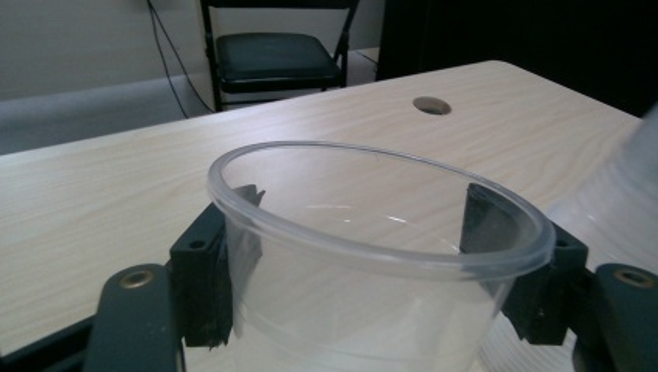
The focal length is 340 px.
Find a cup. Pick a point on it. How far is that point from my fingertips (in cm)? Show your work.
Where the fingertips would meet: pixel (357, 208), depth ≈ 11.4 cm
Cup: pixel (343, 219), depth ≈ 13.9 cm
Ahead = object depth - fingertip depth = 13.9 - 11.4 = 2.5 cm
Right of the fingertips ≈ -0.4 cm
Down from the fingertips ≈ 0.6 cm
Distance = sqrt(ahead^2 + right^2 + down^2) = sqrt(2.5^2 + (-0.4)^2 + 0.6^2) = 2.6 cm
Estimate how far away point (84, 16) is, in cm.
102.7
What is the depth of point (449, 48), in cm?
124.9
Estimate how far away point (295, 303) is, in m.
0.064
